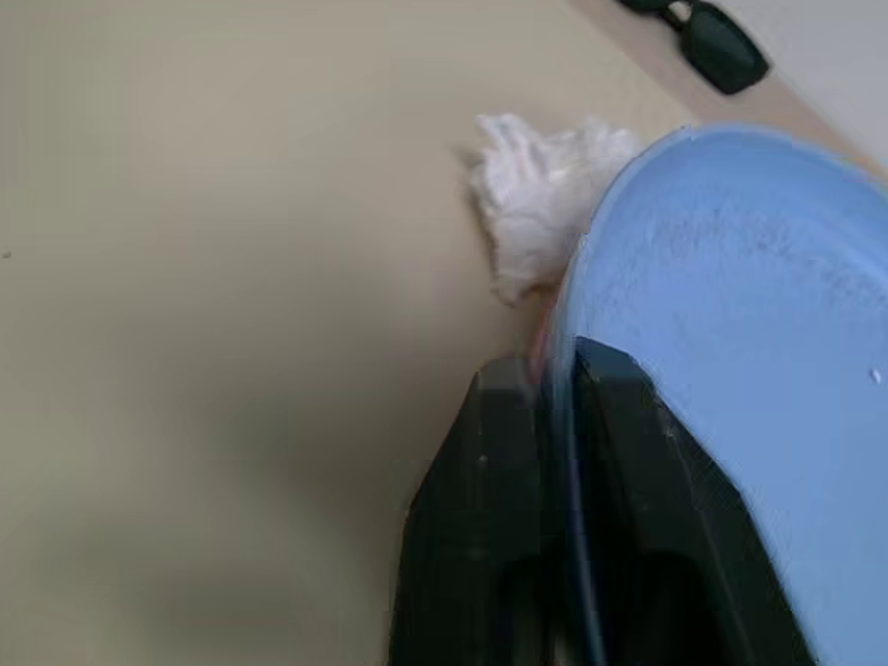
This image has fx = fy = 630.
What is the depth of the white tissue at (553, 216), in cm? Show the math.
Physical size ≈ 4.7 cm
Edge pixels: (551, 282), (557, 133)
Apparent size = √((557 - 551)² + (282 - 133)²) = 149 px
Distance = focal length × physical size / apparent size = 630 × 4.7 / 149 = 19.9 cm
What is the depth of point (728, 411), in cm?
14.1
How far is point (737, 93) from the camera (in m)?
0.439
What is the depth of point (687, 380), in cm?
13.5
